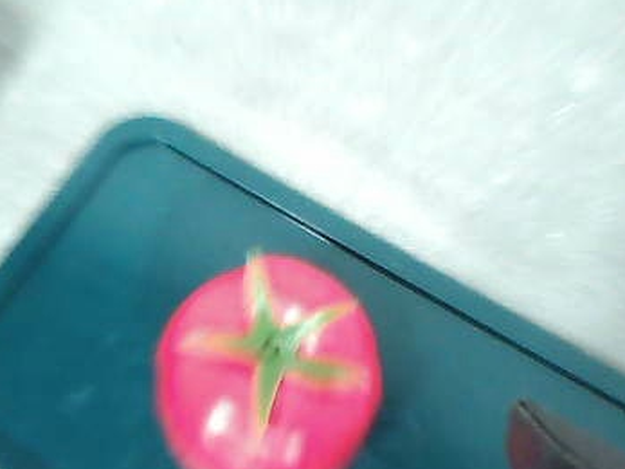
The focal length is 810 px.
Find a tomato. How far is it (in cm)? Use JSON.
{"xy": [269, 388], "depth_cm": 24.8}
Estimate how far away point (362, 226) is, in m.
0.339
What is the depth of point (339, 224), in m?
0.335
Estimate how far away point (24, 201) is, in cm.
35.2
